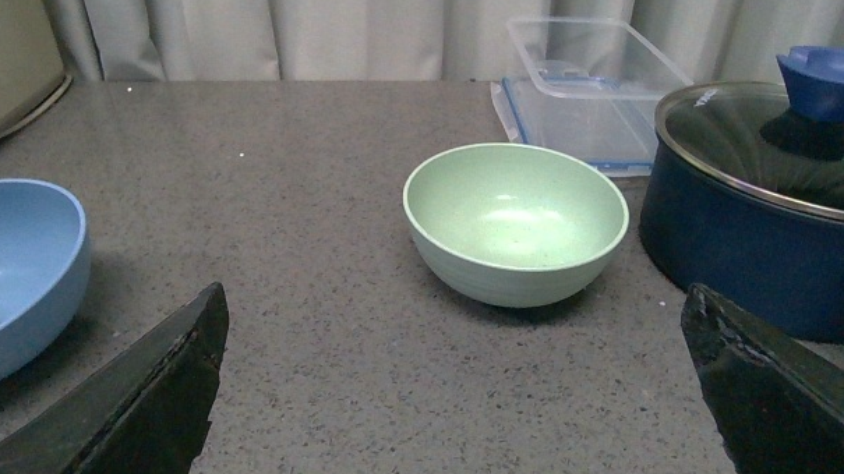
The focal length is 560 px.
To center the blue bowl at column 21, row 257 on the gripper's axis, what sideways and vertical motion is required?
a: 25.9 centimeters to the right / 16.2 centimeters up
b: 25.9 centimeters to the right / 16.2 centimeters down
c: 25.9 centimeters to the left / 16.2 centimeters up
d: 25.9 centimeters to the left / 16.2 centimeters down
d
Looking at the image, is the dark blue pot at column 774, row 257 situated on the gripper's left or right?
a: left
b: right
b
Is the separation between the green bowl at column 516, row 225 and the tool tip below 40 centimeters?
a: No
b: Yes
b
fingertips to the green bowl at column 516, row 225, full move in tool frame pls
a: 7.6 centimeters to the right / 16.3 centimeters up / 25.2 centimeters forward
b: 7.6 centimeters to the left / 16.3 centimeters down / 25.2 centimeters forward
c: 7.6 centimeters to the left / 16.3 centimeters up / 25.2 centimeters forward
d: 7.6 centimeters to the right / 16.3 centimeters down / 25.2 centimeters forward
d
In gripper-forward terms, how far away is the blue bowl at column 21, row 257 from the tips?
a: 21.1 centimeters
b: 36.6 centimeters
a
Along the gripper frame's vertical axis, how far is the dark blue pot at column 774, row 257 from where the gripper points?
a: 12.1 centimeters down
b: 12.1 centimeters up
a
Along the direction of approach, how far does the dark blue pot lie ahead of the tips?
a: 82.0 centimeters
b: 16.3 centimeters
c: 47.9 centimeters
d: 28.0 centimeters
b
